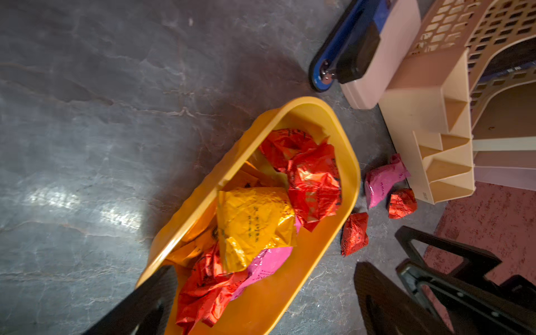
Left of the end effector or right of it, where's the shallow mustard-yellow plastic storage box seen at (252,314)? left
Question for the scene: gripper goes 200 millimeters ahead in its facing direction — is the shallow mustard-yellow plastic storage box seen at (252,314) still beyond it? no
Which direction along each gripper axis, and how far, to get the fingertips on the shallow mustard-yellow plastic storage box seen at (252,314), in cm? left by 1.7 centimeters, then down by 16.2 centimeters, then forward by 6.3 centimeters
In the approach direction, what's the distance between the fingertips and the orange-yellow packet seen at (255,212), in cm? 5.8 centimeters
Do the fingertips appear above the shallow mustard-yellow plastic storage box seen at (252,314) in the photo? yes
